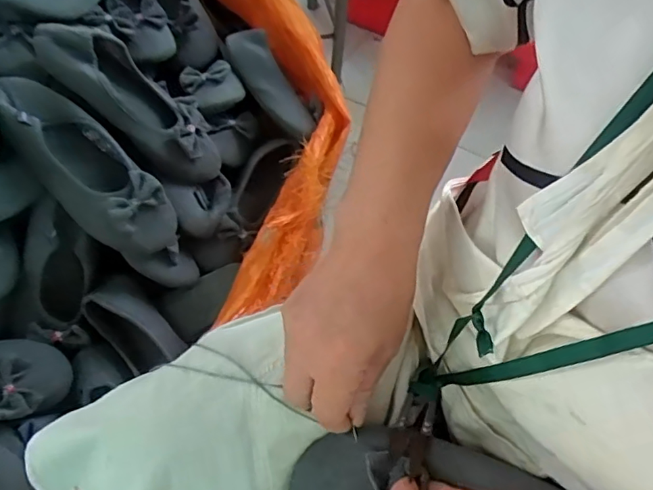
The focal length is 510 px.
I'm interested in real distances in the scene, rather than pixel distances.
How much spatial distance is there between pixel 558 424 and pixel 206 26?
2.516 feet

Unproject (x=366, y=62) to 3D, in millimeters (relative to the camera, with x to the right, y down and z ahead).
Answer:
(99, -457, 1297)

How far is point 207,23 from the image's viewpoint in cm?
81.6

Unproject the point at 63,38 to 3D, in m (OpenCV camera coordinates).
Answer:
(-0.293, -0.230, 0.576)

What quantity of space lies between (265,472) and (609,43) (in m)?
0.31

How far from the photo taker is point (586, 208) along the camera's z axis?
19.4 cm

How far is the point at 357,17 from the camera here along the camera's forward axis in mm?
1277

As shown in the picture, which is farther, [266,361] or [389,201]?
[266,361]

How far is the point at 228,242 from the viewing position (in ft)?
2.31

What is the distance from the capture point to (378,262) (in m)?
0.31

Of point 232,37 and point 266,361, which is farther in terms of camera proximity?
point 232,37

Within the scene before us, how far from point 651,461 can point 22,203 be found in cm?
63.7

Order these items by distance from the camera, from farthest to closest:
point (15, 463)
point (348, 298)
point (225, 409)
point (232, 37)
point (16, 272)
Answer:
point (232, 37) → point (16, 272) → point (15, 463) → point (225, 409) → point (348, 298)

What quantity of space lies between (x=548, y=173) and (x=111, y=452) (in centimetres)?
30.7

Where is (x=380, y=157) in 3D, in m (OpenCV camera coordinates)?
(0.035, -0.056, 0.328)

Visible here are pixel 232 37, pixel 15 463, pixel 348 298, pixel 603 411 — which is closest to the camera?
pixel 603 411

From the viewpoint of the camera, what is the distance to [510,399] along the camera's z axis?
0.943 feet

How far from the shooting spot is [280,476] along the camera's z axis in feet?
1.12

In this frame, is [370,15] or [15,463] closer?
[15,463]

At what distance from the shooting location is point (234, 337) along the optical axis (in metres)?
0.40

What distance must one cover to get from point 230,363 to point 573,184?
0.832 feet

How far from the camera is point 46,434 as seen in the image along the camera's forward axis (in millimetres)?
351

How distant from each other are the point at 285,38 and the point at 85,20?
282mm
